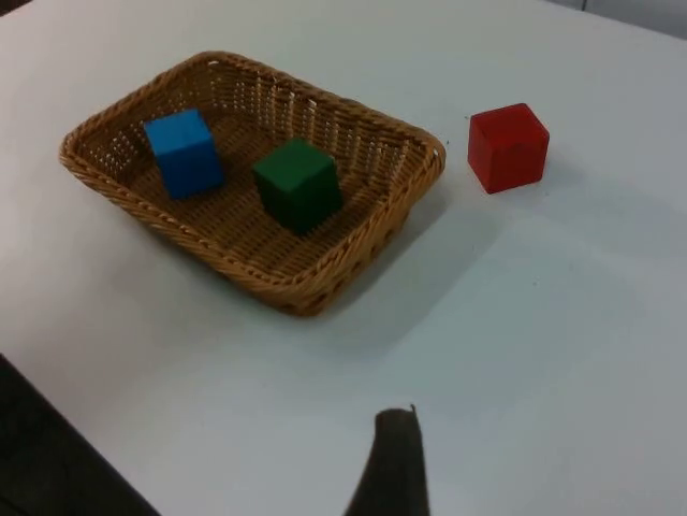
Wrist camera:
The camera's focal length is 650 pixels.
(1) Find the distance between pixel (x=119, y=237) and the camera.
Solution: 56.5 centimeters.
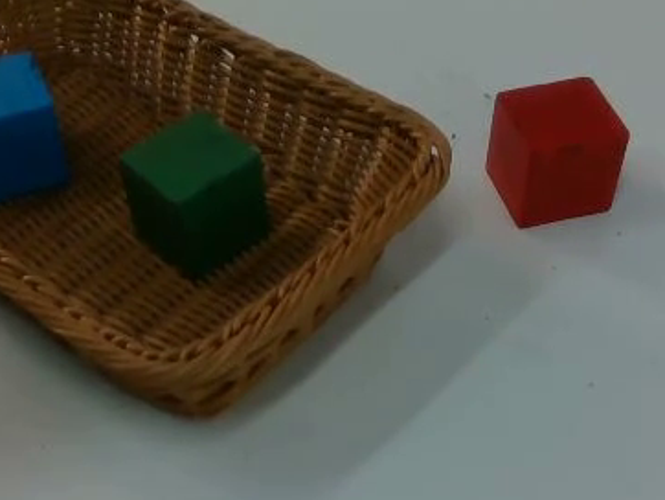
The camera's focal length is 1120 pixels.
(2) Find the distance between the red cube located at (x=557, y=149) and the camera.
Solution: 53.9 centimeters.
